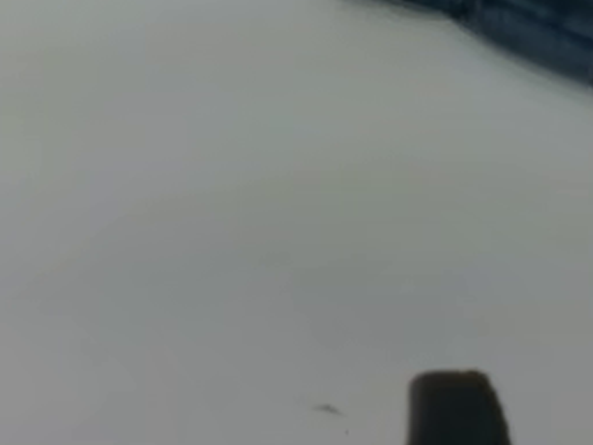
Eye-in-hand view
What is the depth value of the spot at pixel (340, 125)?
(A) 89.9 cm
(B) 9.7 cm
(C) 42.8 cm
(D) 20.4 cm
(C)
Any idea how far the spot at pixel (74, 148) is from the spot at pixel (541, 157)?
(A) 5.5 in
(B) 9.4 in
(A)
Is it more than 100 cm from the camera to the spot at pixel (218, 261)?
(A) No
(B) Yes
(A)
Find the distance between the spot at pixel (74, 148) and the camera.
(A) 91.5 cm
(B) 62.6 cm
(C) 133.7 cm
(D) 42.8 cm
(D)
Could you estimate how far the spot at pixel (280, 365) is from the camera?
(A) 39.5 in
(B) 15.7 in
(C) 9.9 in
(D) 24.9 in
(B)
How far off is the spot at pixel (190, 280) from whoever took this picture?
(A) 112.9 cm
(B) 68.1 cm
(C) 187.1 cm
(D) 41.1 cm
(D)
